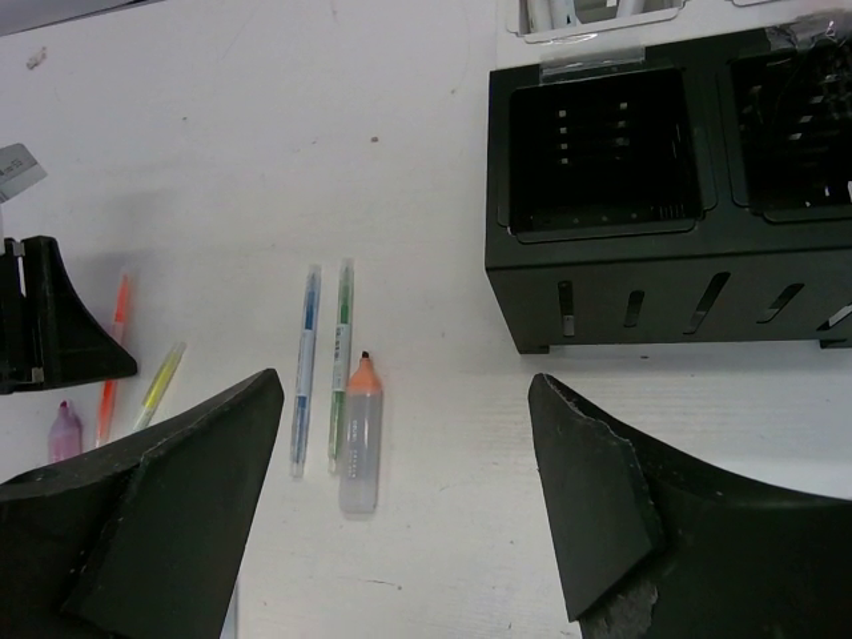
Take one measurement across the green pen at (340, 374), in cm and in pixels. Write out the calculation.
Real size ≈ 15.5 cm
Edges: (334, 473), (349, 259)
Size in pixels = √((349 − 334)² + (473 − 259)²) = 215 px
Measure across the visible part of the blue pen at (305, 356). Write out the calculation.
Real size ≈ 15.7 cm
Edges: (296, 477), (313, 265)
Size in pixels = √((313 − 296)² + (477 − 265)²) = 213 px
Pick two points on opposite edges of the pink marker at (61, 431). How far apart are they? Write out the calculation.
Real size ≈ 2.4 cm
Edges: (50, 431), (82, 433)
Size in pixels = √((82 − 50)² + (433 − 431)²) = 32 px
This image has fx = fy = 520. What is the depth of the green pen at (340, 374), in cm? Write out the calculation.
Distance = focal length × real size / size in pixels = 520 × 15.5 / 215 = 37.5 cm
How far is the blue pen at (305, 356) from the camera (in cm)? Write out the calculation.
Distance = focal length × real size / size in pixels = 520 × 15.7 / 213 = 38.3 cm
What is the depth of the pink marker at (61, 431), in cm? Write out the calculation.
Distance = focal length × real size / size in pixels = 520 × 2.4 / 32 = 39.0 cm
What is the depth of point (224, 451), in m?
0.109
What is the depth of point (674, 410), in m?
0.301
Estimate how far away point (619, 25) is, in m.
0.238
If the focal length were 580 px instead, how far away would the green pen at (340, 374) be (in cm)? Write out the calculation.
Distance = focal length × real size / size in pixels = 580 × 15.5 / 215 = 41.8 cm
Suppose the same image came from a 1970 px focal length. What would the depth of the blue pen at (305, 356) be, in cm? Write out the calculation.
Distance = focal length × real size / size in pixels = 1970 × 15.7 / 213 = 145.2 cm
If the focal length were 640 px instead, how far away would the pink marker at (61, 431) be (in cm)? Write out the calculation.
Distance = focal length × real size / size in pixels = 640 × 2.4 / 32 = 48.0 cm
